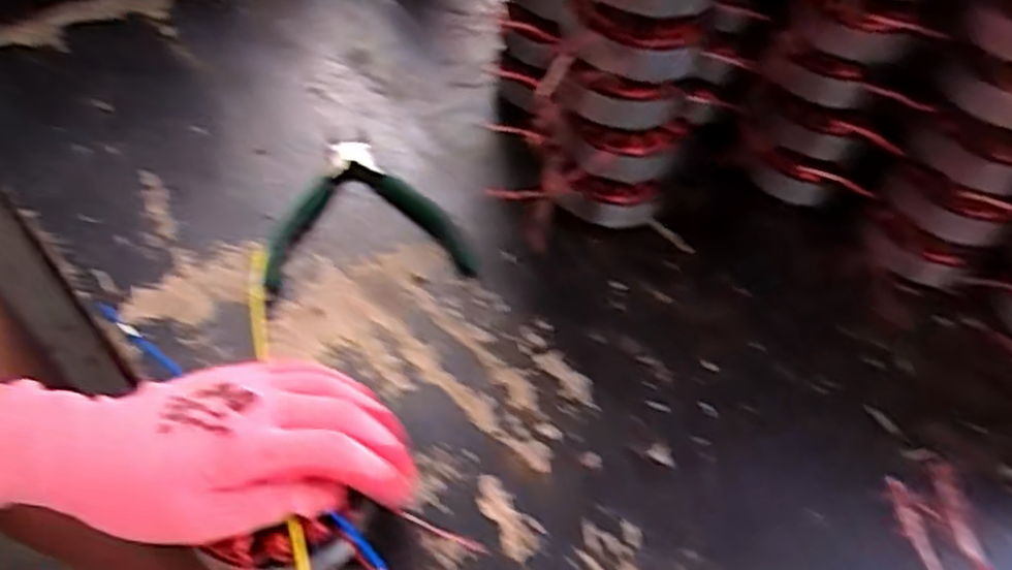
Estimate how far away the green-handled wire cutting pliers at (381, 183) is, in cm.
55.2
